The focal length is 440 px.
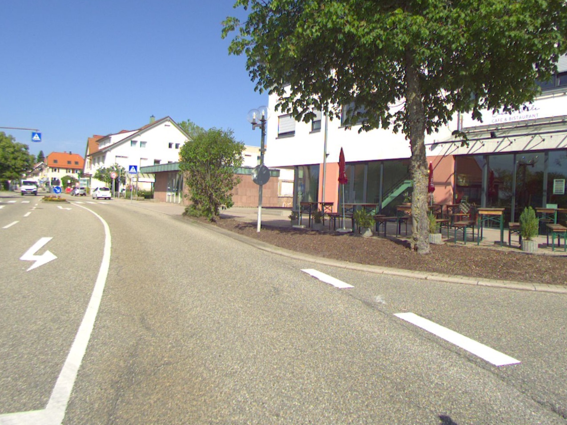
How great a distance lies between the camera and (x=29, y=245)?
9.85 metres

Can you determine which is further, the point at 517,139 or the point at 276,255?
the point at 517,139

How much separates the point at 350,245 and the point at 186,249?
371cm

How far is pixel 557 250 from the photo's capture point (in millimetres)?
8872

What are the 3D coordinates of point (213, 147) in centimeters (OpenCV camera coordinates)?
(-269, -241, 1676)

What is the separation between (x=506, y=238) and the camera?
36.2ft

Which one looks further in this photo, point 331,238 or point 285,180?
point 285,180

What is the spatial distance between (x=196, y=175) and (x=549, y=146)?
13348mm

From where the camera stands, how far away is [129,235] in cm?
1251

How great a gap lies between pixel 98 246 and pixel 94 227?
4.75 metres

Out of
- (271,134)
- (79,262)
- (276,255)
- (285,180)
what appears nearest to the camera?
(79,262)

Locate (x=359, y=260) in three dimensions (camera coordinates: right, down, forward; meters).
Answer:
(1.49, 0.91, 8.87)

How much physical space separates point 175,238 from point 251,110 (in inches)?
173

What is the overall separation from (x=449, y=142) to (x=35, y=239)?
1362 cm

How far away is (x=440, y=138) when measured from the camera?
16389 millimetres

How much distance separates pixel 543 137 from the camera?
1339cm

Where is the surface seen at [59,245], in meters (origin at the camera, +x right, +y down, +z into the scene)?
(-5.22, 0.73, 10.10)

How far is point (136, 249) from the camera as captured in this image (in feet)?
32.2

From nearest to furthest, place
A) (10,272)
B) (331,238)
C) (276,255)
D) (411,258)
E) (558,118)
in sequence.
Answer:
(10,272)
(411,258)
(276,255)
(331,238)
(558,118)

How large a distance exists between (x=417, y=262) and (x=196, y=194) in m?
13.3

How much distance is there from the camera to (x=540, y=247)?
29.5 feet

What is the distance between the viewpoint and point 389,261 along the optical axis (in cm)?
858

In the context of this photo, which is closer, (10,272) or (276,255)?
(10,272)
